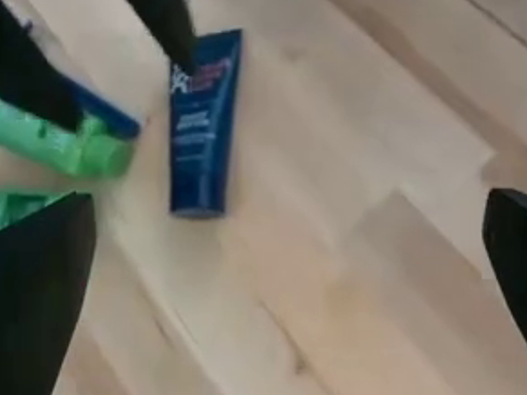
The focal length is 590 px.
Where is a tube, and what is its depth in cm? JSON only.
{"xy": [205, 127], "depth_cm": 30.4}
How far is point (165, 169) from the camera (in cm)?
33.0
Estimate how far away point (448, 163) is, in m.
0.275
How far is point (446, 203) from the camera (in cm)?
27.2
